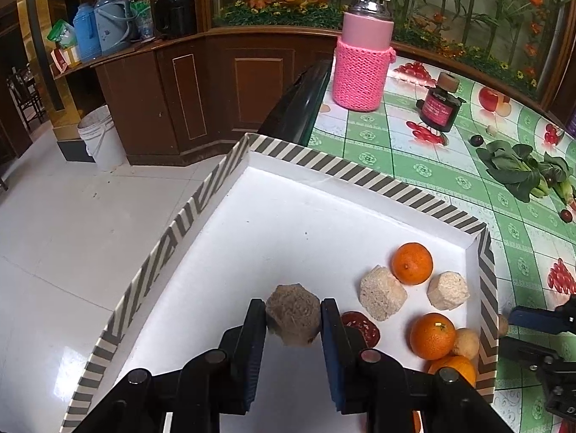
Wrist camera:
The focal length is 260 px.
Of the grey-brown chunk @ 293,324 and the pink knitted sleeve @ 362,71, which is a longer way from the camera? the pink knitted sleeve
How wide is the grey-brown chunk @ 293,324 where the fingers would close on it? around 23 millimeters
Estimate the distance from the camera to the dark jar @ 438,107. around 313 millimeters
Work out how far the pink knitted sleeve @ 362,71 is from the grey-brown chunk @ 293,324. around 331 millimeters
